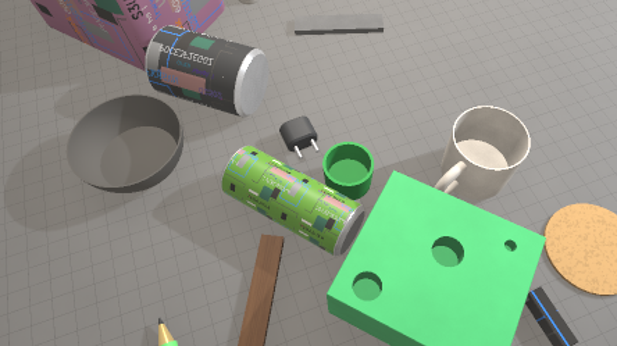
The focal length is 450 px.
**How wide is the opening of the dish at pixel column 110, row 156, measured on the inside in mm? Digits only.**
106

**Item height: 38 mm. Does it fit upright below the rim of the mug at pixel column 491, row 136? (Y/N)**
Y.

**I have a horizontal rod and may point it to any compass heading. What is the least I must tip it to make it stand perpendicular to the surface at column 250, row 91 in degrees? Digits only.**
0

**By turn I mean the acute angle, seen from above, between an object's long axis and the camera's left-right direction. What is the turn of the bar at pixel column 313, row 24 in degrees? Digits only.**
0

